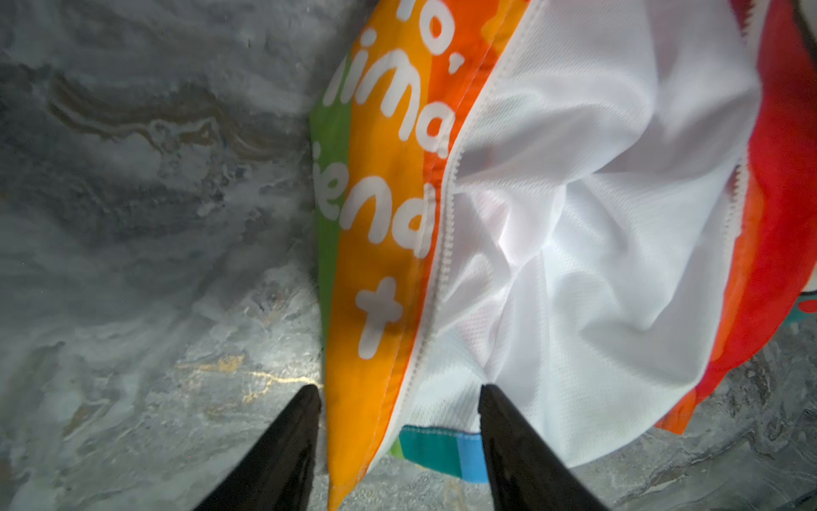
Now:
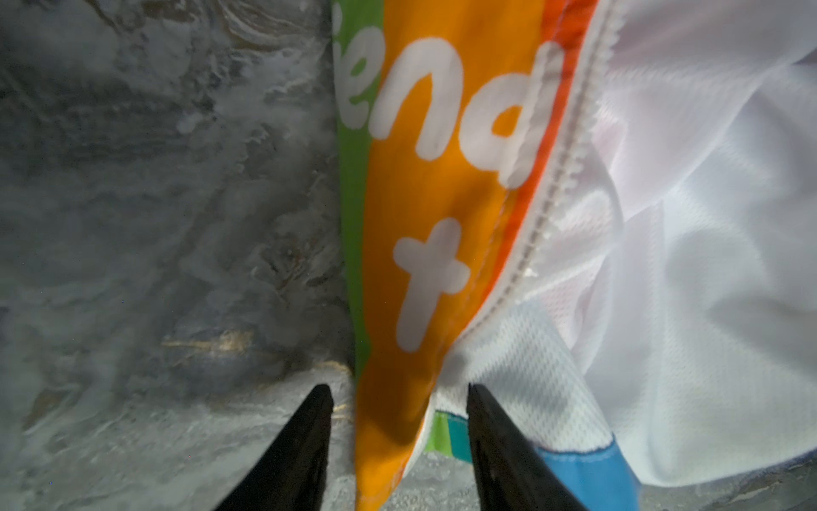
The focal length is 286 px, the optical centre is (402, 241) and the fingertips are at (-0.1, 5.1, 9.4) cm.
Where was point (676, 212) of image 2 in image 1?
[554, 261]
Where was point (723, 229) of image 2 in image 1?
[588, 272]
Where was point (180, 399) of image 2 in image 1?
[184, 409]
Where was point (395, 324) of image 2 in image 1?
[358, 345]
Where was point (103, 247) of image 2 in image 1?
[138, 296]
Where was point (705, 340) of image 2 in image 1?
[581, 352]
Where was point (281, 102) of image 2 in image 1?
[270, 192]
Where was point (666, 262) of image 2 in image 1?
[551, 296]
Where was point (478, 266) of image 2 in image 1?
[407, 304]
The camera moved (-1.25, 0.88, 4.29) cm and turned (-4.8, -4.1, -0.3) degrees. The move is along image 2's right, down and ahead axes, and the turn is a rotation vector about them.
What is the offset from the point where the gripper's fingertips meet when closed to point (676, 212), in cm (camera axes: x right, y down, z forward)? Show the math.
In image 1: (554, 261)
Lens distortion: small
Without the rotation = (554, 261) rotated by (4.8, 4.1, 0.3) degrees = (581, 238)
Shift in x = 581 − 676 = -95 px
Pixels from centre = 581 − 402 = 179 px
Depth = (focal length × move right − pixels from centre × move ahead) ÷ shift = (286 × (-1.25) − 179 × 4.29) ÷ (-95) = (-357.5 − 767.91) ÷ (-95) = -1125.41 ÷ (-95) = 11.8 cm
Right of the camera = (x − centre x) × depth ÷ focal length = (676 − 402) × 11.8 ÷ 286 = 11.3 cm
Down from the camera = (y − centre y) × depth ÷ focal length = (212 − 241) × 11.8 ÷ 286 = -1.2 cm
From the fingertips = (right, down, depth) − fingertips = (11.3, -1.2, 11.8) − (-0.1, 5.1, 9.4) = (11.4, -6.3, 2.4) cm
Between the fingers? no
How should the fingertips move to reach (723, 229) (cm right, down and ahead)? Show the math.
In image 1: (588, 272)
Lens distortion: small
Without the rotation = (588, 272) rotated by (4.8, 4.1, 0.3) degrees = (617, 250)
Shift in x = 617 − 723 = -106 px
Pixels from centre = 617 − 402 = 215 px
Depth = (focal length × move right − pixels from centre × move ahead) ÷ shift = (286 × (-1.25) − 215 × 4.29) ÷ (-106) = (-357.5 − 922.35) ÷ (-106) = -1279.85 ÷ (-106) = 12.1 cm
Right of the camera ≈ 13.7 cm
Down from the camera ≈ -0.4 cm
From the fingertips = (right, down, depth) − fingertips = (13.7, -0.4, 12.1) − (-0.1, 5.1, 9.4) = (13.8, -5.5, 2.7) cm
Between the fingers? no
